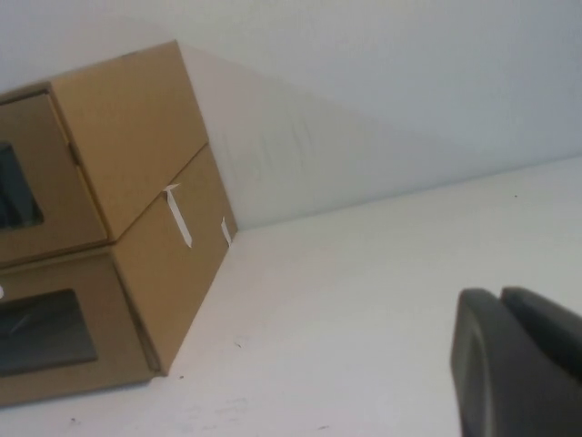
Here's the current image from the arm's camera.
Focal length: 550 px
If you stretched a string from the point at (125, 83) straight to the point at (206, 217), how long would it be?
About 22.8 cm.
Give me the range from the camera to the point at (372, 423).
About 40.2 cm.
The point at (132, 343) — depth?
About 52.2 cm.
